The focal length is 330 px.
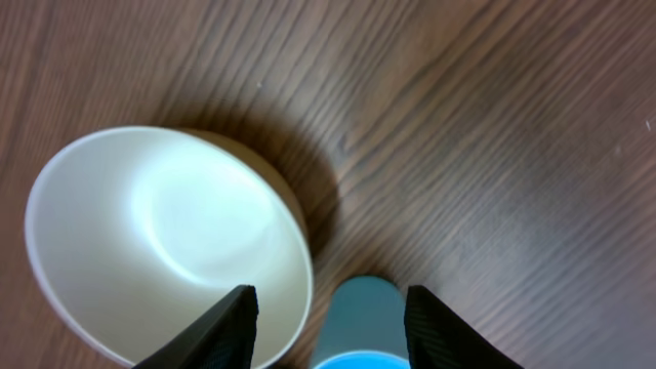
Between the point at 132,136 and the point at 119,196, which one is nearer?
the point at 132,136

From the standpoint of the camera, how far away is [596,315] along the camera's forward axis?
241 millimetres

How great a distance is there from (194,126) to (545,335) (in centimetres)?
30.2

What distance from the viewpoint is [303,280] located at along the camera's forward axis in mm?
215

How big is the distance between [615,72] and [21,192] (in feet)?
1.366

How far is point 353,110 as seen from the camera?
21.0cm

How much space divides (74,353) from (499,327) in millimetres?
383

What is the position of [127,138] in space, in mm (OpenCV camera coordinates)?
(-122, -27, 204)

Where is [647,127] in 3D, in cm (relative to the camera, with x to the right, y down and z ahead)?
(19.1, -3.3, 19.5)

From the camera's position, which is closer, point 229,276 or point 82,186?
point 82,186

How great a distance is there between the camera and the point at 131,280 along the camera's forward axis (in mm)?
248

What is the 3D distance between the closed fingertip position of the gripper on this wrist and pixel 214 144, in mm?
130

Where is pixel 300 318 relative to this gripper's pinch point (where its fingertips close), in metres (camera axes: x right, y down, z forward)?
(-0.015, 0.047, 0.106)

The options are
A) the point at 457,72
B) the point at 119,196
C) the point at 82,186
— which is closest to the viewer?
the point at 457,72

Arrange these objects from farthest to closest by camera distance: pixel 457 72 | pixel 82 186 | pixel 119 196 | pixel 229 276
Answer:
pixel 229 276 > pixel 119 196 > pixel 82 186 > pixel 457 72

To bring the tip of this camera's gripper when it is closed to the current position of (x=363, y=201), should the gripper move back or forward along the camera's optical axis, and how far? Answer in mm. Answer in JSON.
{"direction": "forward", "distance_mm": 136}

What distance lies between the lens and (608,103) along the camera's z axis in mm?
193

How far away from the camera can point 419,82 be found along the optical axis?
0.201 m

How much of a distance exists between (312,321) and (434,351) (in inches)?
8.59

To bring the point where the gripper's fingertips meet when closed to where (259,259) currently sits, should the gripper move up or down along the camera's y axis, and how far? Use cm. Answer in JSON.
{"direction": "down", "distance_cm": 2.4}

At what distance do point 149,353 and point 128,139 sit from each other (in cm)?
14.5

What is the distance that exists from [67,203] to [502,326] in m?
0.319

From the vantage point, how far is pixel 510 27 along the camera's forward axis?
185 mm

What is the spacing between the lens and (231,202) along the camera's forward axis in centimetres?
24.1

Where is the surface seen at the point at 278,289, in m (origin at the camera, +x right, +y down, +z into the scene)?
(-0.035, 0.079, 0.248)

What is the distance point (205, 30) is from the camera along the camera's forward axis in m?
0.204
